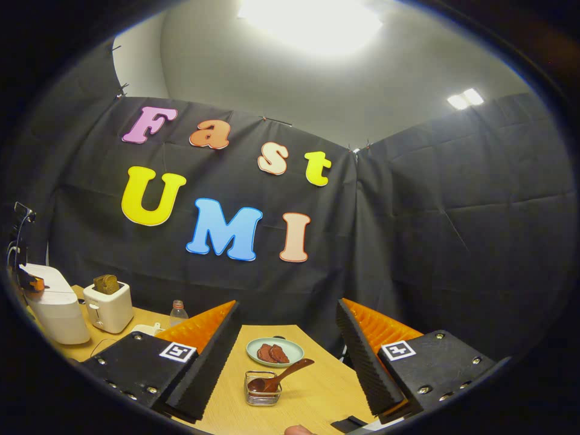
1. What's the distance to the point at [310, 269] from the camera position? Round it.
about 1.04 m
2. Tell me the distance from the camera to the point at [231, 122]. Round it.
about 1.04 m
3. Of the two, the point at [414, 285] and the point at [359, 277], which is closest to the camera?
the point at [414, 285]
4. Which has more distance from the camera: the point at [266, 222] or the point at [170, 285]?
the point at [266, 222]
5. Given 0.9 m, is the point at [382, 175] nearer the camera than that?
no
